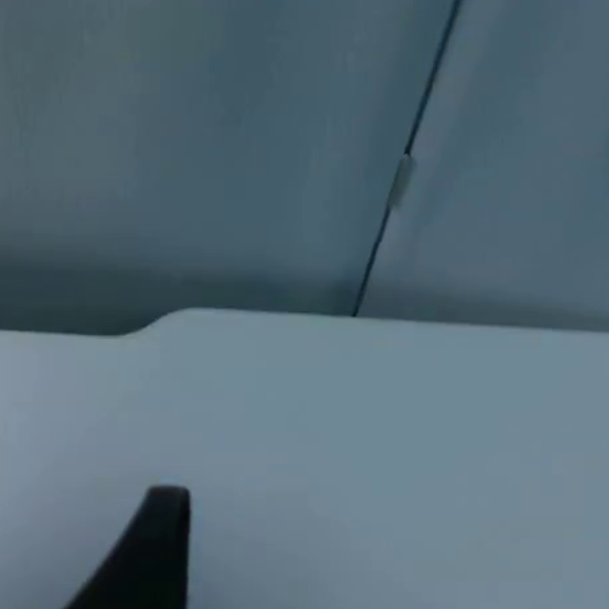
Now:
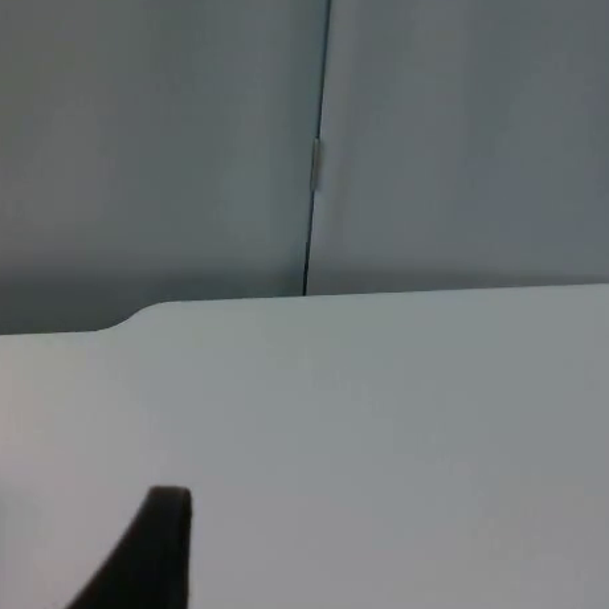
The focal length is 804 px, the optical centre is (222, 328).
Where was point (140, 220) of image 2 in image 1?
[176, 219]
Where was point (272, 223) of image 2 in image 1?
[333, 236]
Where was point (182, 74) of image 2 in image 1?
[245, 66]
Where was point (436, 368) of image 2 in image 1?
[508, 431]
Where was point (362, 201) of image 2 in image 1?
[447, 224]
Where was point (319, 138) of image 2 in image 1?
[408, 152]
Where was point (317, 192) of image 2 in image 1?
[393, 209]
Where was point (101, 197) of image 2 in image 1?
[130, 191]
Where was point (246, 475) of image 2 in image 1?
[276, 553]
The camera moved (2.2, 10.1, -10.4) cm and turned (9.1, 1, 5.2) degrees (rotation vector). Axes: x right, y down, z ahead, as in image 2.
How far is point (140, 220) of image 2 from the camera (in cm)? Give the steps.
Match in image 1: (176, 219)
Lens distortion: small
Corrected for the turn = (176, 219) rotated by (-9.1, -1, -5.2) degrees = (158, 352)
Shift in y = 352 - 220 = 132 px
Pixels from centre = 352 - 328 = 24 px
Depth = (focal length * move down - pixels from centre * move ahead) / shift = (804 * 10.1 - 24 * (-10.4)) / 132 = (8120.4 - (-249.6)) / 132 = 8370 / 132 = 63.4 cm
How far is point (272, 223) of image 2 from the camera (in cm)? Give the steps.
Match in image 1: (333, 236)
Lens distortion: small
Corrected for the turn = (333, 236) rotated by (-9.1, -1, -5.2) degrees = (315, 355)
Shift in y = 355 - 223 = 132 px
Pixels from centre = 355 - 328 = 27 px
Depth = (focal length * move down - pixels from centre * move ahead) / shift = (804 * 10.1 - 27 * (-10.4)) / 132 = (8120.4 - (-280.8)) / 132 = 8401.2 / 132 = 63.6 cm
